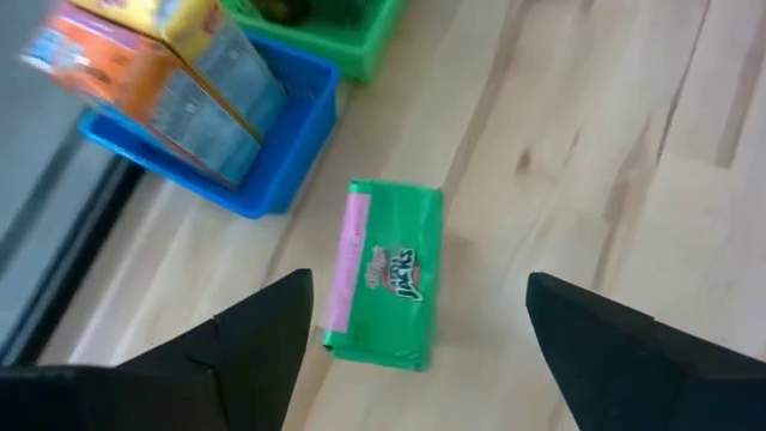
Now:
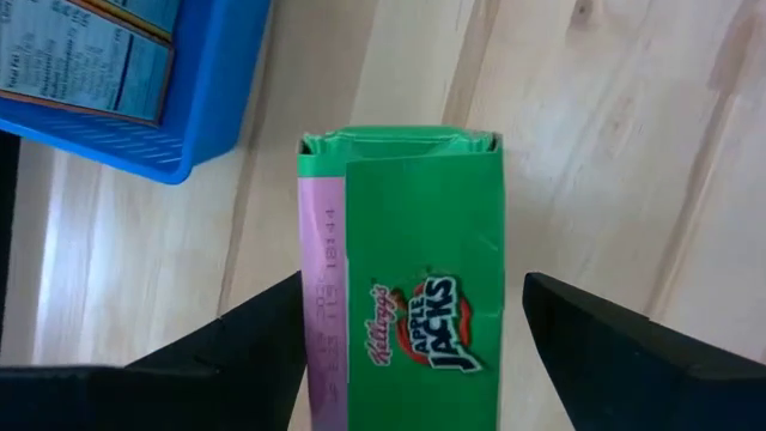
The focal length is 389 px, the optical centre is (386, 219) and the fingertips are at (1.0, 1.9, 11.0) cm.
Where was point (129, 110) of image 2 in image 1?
[228, 176]
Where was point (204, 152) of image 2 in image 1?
[273, 204]
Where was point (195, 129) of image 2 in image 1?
[275, 186]
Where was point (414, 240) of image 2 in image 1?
[395, 227]
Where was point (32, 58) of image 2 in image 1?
[200, 135]
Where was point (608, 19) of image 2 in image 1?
[539, 170]
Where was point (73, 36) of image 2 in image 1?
[221, 128]
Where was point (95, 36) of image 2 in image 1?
[230, 130]
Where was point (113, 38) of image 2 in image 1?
[238, 134]
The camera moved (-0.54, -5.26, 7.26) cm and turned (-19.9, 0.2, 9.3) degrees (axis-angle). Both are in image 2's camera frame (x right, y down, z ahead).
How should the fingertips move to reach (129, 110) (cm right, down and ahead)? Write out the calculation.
In image 1: (228, 176)
Lens distortion: small
Corrected for the turn = (228, 176) rotated by (19.9, -0.2, -9.3) degrees = (194, 59)
Shift in x = 194 − 129 = 65 px
Pixels from centre = 194 − 386 = -192 px
Depth = (focal length × move right − pixels from centre × move ahead) ÷ shift = (389 × (-0.54) − (-192) × 7.26) ÷ 65 = (-210.06 − (-1393.92)) ÷ 65 = 1183.86 ÷ 65 = 18.2 cm
Right of the camera ≈ -12.2 cm
Down from the camera ≈ -5.1 cm
Offset = (right, down, depth) − fingertips = (-12.2, -5.1, 18.2) − (1.0, 1.9, 11.0) = (-13.2, -7.0, 7.2) cm
Would the fingertips close on that exact spot? no
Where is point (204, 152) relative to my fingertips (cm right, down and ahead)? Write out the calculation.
In image 1: (273, 204)
Lens distortion: small
Corrected for the turn = (273, 204) rotated by (19.9, -0.2, -9.3) degrees = (251, 82)
Shift in y = 82 − 152 = -70 px
Pixels from centre = 82 − 219 = -137 px
Depth = (focal length × move down − pixels from centre × move ahead) ÷ shift = (389 × (-5.26) − (-137) × 7.26) ÷ (-70) = (-2046.14 − (-994.62)) ÷ (-70) = -1051.52 ÷ (-70) = 15.0 cm
Right of the camera = (x − centre x) × depth ÷ focal length = (204 − 386) × 15.0 ÷ 389 = -7.0 cm
Down from the camera = (y − centre y) × depth ÷ focal length = (152 − 219) × 15.0 ÷ 389 = -2.6 cm
Offset = (right, down, depth) − fingertips = (-7.0, -2.6, 15.0) − (1.0, 1.9, 11.0) = (-8.0, -4.5, 4.0) cm
Would the fingertips close on that exact spot? no
